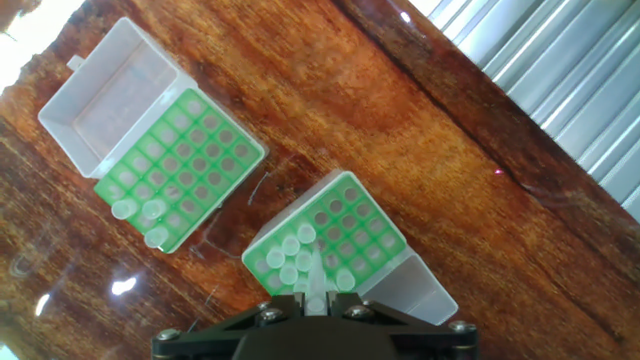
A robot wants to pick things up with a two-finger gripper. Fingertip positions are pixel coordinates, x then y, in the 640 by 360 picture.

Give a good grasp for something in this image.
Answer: [[107, 216], [145, 201]]

